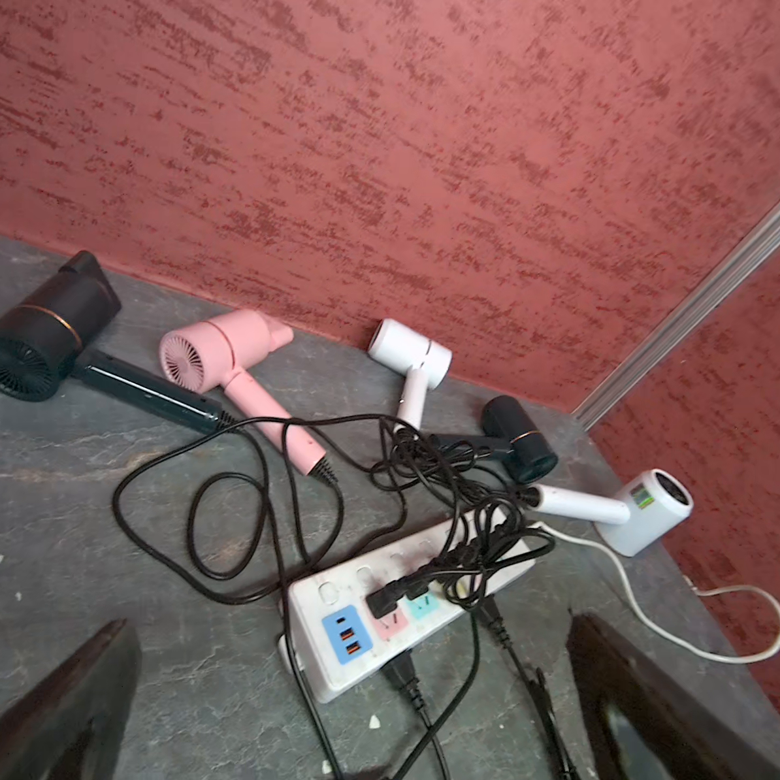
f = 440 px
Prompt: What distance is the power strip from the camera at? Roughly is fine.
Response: Approximately 13 inches.

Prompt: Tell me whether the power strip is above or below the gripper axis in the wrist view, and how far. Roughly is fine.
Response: Down by 9 inches.

